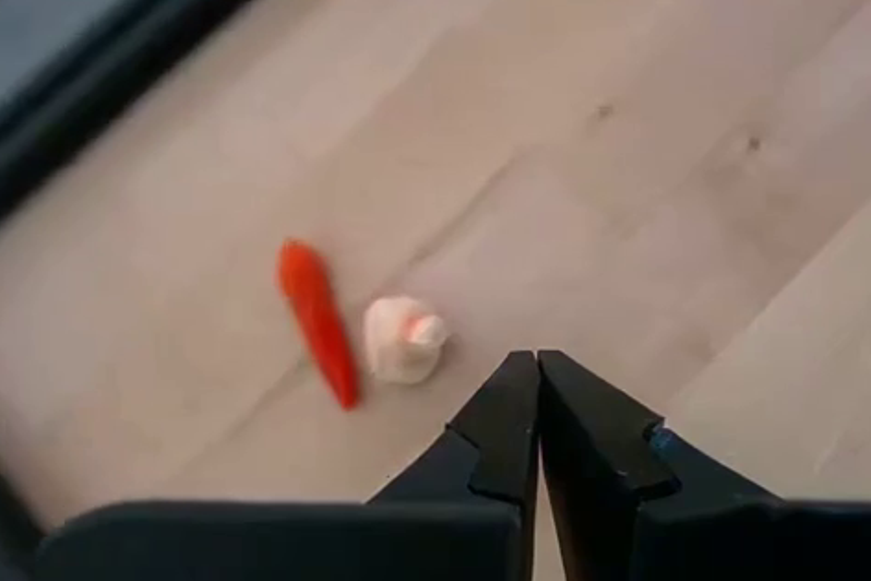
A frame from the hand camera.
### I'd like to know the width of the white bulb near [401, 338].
About 3 centimeters across.

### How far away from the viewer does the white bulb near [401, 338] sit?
About 19 centimeters.

